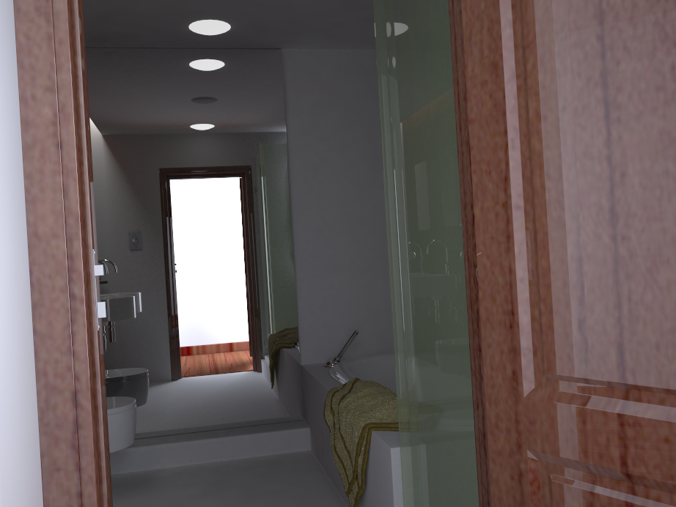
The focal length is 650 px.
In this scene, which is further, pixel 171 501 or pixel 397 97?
pixel 171 501

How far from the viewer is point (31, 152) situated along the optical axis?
1.02 m

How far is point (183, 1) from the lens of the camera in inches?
120

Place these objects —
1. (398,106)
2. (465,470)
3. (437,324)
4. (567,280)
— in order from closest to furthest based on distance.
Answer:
(567,280), (465,470), (437,324), (398,106)

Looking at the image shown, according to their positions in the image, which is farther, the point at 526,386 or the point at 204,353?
the point at 204,353

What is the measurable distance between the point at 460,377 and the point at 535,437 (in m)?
0.57

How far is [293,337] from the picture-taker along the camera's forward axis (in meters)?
3.81

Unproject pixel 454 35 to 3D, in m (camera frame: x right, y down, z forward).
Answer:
(0.23, -0.42, 1.27)

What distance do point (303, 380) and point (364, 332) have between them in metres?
0.47

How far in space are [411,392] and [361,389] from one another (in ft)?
2.53

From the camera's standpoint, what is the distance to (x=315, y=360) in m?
3.86

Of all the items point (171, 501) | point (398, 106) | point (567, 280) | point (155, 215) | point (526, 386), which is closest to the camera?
point (567, 280)

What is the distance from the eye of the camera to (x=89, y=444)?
1038 millimetres

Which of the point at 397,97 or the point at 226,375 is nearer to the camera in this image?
the point at 397,97

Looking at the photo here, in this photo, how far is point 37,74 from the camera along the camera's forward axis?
103cm

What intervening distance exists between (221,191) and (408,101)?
6.57 feet

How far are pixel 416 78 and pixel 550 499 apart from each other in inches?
47.0

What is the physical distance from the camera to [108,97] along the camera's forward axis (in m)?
3.60

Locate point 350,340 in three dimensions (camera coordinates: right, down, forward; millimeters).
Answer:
(72, 489, 3662)

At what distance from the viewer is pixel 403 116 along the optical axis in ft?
6.50

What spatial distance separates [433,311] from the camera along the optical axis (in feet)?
6.00

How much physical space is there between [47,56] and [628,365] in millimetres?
1018

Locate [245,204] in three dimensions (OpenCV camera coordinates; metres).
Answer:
(-0.54, -0.28, 3.76)
